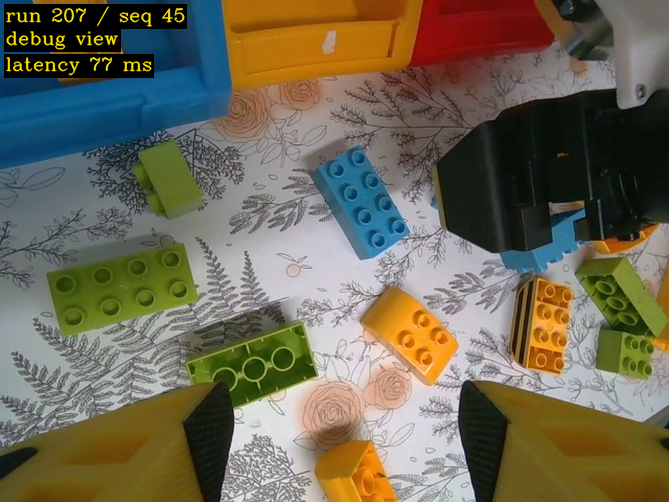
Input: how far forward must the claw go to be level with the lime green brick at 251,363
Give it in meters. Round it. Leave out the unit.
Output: 0.10
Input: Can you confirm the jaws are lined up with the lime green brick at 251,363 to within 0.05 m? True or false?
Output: false
